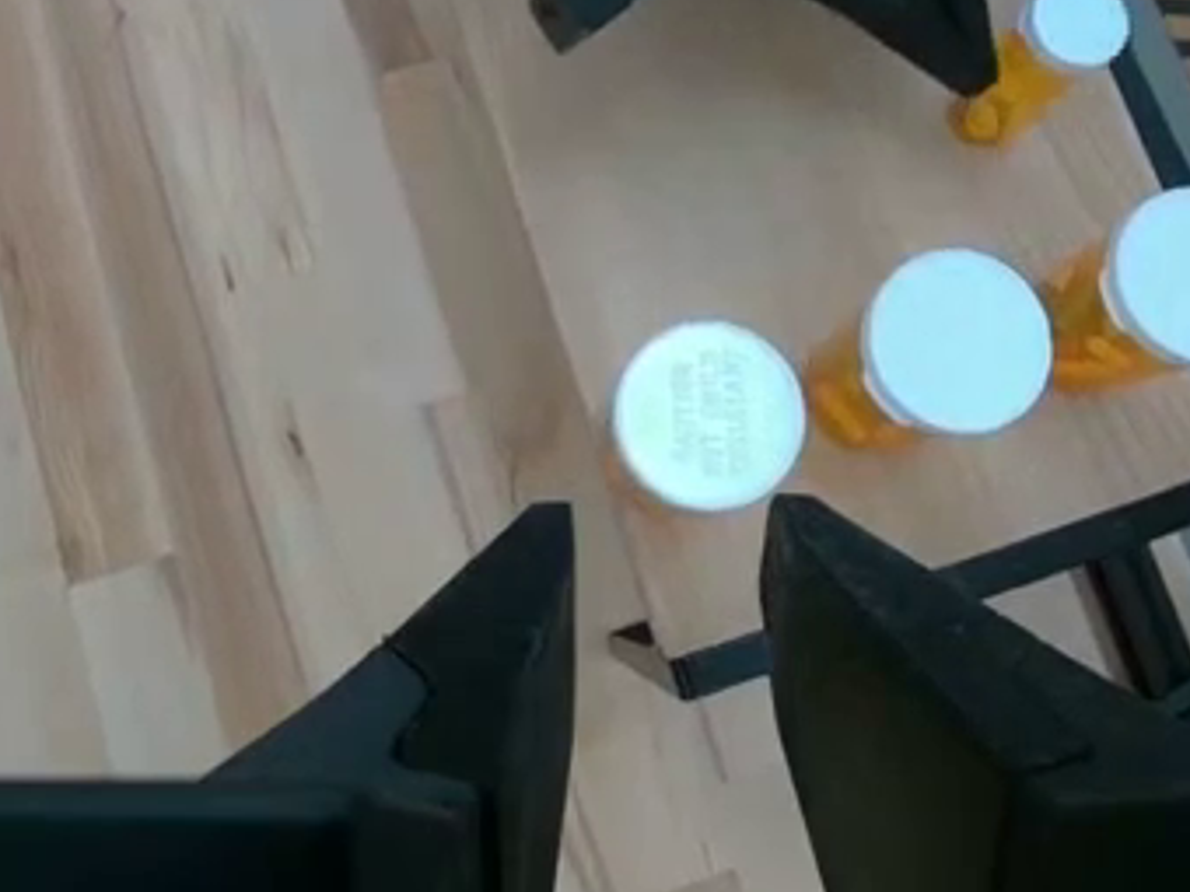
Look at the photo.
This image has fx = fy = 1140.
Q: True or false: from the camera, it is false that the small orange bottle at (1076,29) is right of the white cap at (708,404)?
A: False
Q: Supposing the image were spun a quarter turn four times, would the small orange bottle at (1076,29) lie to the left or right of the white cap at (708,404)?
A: Right
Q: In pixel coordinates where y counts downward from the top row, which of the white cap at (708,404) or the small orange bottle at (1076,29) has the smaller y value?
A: The small orange bottle
